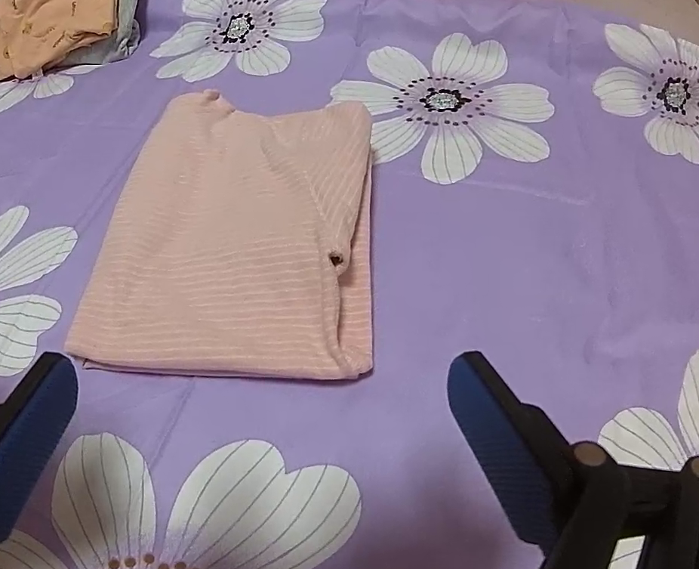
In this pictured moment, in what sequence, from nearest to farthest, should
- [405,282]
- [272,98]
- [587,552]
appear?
[587,552] → [405,282] → [272,98]

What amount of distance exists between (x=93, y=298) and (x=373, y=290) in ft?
0.621

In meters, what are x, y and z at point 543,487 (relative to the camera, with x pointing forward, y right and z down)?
(0.078, 0.039, 0.039)

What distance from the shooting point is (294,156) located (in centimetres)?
33.2

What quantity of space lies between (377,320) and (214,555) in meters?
0.174

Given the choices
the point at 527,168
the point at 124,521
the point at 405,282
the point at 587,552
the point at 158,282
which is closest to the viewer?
the point at 587,552

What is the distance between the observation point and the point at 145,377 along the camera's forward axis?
26.7 centimetres

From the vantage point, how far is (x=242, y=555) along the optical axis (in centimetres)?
20.7

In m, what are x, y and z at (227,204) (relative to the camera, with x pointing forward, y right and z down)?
(0.319, -0.087, -0.057)

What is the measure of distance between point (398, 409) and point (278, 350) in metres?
0.079

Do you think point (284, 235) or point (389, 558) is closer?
point (389, 558)

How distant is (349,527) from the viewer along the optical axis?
22.1 cm

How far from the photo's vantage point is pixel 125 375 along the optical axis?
0.874ft

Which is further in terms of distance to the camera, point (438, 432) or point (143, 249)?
point (143, 249)

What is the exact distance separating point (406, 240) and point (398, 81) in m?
0.235

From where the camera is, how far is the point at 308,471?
0.239 m

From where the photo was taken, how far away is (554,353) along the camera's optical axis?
0.284 meters

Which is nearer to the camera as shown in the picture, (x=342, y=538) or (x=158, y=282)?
(x=342, y=538)

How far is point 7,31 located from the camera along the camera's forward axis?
49.8cm

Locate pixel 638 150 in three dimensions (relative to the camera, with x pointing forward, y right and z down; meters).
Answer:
(0.413, 0.317, -0.127)

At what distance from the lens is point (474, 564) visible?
8.13 inches

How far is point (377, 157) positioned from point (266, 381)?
0.226 m

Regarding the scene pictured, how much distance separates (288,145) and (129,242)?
0.473 feet
